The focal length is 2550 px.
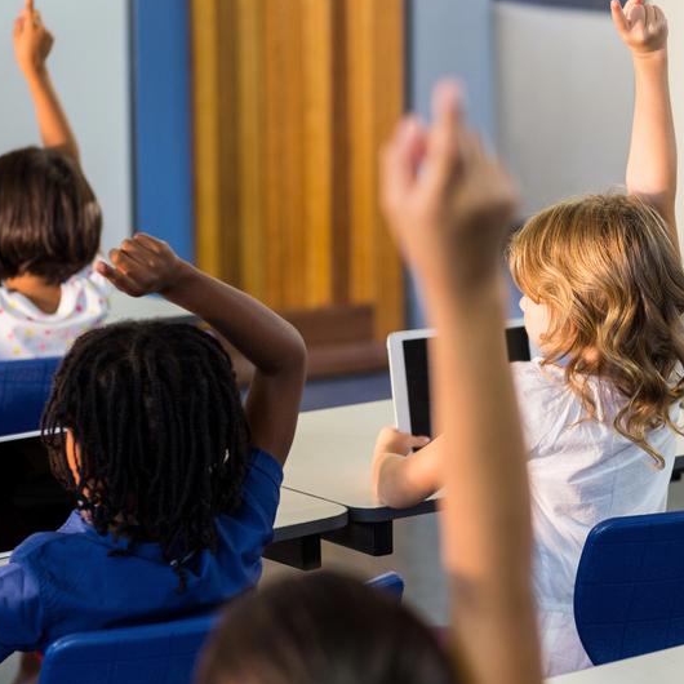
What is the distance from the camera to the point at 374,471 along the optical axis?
410cm

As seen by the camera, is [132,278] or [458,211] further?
[132,278]

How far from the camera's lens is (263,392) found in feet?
9.97

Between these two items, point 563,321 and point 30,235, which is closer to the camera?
point 563,321

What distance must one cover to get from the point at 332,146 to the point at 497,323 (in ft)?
30.7

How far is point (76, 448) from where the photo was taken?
2.67 meters

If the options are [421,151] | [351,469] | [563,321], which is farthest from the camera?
[351,469]

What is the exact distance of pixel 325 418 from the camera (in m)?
5.18

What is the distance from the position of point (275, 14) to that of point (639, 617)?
23.0 ft

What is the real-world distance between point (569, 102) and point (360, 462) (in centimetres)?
682

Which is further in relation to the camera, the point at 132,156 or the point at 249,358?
the point at 132,156

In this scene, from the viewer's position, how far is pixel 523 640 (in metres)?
1.35

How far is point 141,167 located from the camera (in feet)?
32.6

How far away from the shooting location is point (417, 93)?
10.8m

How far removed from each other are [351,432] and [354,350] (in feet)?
18.7

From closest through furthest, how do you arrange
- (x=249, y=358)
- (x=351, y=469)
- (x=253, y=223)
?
(x=249, y=358) → (x=351, y=469) → (x=253, y=223)

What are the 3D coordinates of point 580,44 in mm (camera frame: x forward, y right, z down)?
(11102, 1037, -1295)

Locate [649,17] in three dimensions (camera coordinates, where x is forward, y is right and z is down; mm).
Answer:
(4180, 505, -532)

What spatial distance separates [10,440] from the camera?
364 cm

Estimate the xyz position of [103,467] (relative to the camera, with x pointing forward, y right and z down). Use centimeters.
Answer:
(263, -25, 13)

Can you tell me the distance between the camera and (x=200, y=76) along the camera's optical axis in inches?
388

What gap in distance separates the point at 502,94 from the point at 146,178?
2.06m

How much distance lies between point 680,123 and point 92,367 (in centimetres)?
436
